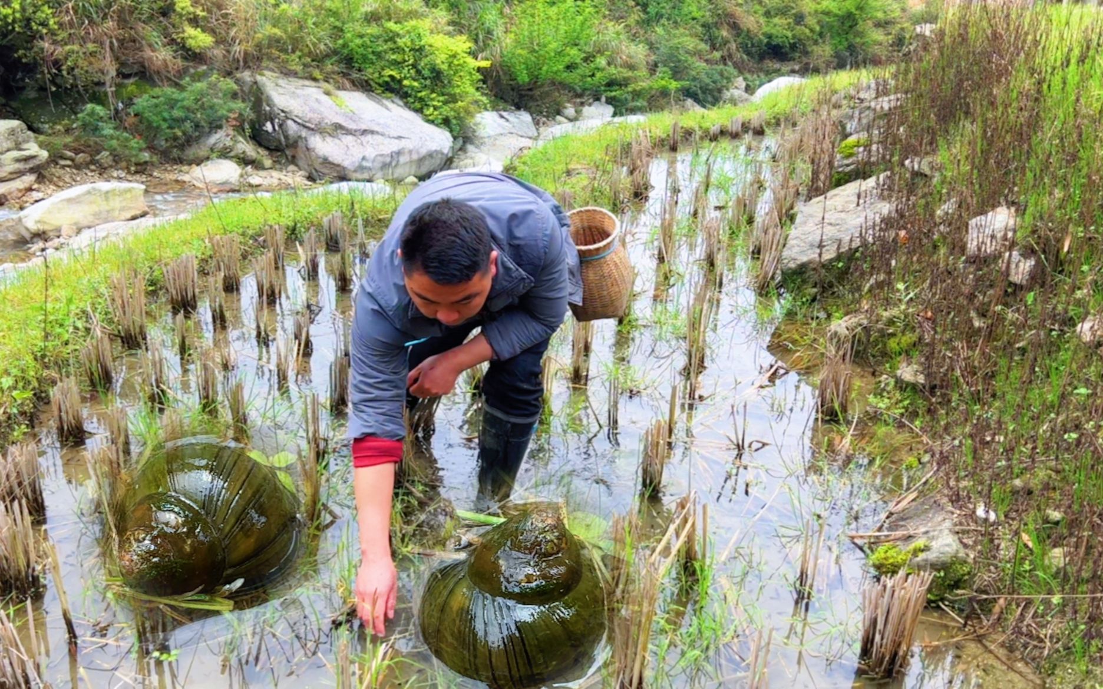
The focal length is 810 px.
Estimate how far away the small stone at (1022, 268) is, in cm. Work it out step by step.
Opposite edges: (1019, 250), (1019, 285)
Actual size ≈ 18.8 cm
Size in the image = 285 - 250 = 35 px
Distance from the camera = focal length × actual size / size in the image = 810 × 18.8 / 35 = 435.1 cm
